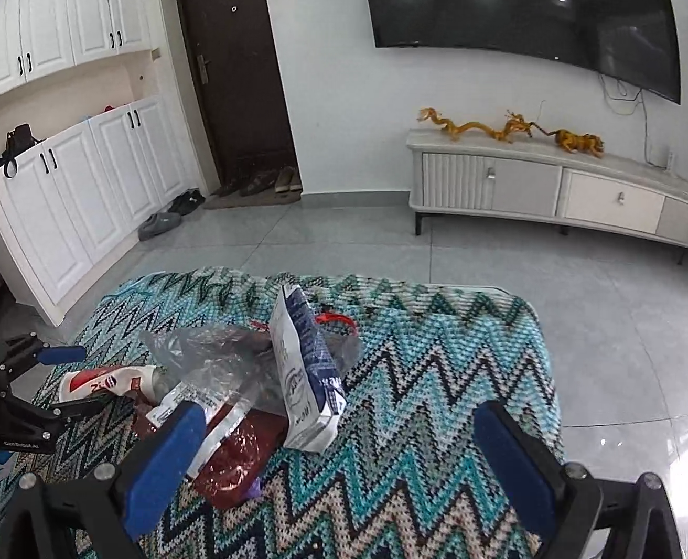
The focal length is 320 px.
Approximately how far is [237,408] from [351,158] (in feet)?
4.89

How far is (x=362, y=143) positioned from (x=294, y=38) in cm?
64.1

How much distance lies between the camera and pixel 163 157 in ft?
6.45

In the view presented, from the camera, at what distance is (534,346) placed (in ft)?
0.84

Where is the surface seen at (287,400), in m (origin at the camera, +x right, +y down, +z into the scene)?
(-0.043, 0.091, 0.230)

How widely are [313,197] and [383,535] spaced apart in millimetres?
1692

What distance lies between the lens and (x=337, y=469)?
7.82 inches

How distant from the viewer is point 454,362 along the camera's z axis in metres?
0.26

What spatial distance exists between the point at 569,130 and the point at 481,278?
879mm

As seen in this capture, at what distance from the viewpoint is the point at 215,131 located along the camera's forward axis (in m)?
2.20

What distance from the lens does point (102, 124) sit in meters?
1.39

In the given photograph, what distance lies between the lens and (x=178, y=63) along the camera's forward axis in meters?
1.74

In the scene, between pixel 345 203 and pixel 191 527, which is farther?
pixel 345 203

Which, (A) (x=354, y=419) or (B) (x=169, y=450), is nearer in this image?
(B) (x=169, y=450)

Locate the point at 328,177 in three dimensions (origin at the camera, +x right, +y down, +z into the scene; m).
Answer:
(-0.082, -0.535, 1.628)

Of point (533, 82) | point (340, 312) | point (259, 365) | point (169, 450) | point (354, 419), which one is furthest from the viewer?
point (533, 82)

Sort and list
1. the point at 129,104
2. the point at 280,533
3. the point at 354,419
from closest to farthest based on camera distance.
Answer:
the point at 280,533 → the point at 354,419 → the point at 129,104

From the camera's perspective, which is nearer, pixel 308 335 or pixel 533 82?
pixel 308 335

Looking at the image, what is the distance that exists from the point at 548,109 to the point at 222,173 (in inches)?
91.02

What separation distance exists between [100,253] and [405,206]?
178.4 cm

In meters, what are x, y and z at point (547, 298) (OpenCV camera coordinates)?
(0.707, 0.050, 0.958)

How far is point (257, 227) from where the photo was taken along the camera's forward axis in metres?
1.68

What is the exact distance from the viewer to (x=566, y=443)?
552mm
